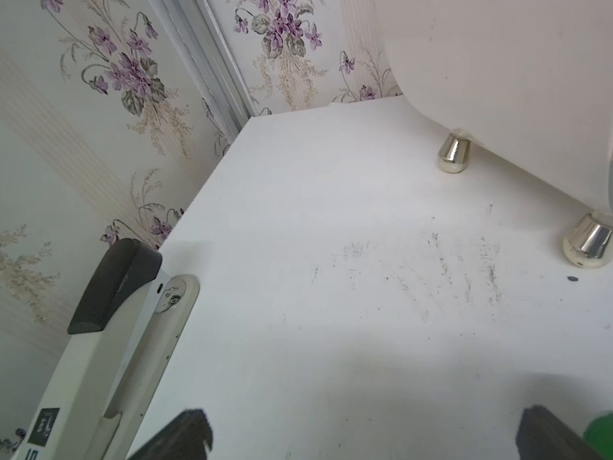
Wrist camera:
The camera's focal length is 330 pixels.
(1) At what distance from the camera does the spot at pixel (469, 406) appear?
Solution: It's roughly 152mm from the lens.
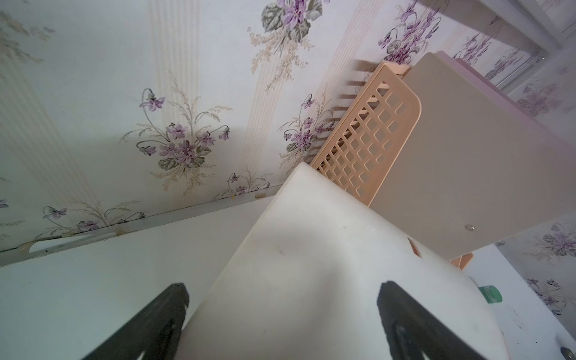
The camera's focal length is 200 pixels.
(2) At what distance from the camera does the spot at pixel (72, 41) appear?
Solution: It's roughly 153mm from the lens.
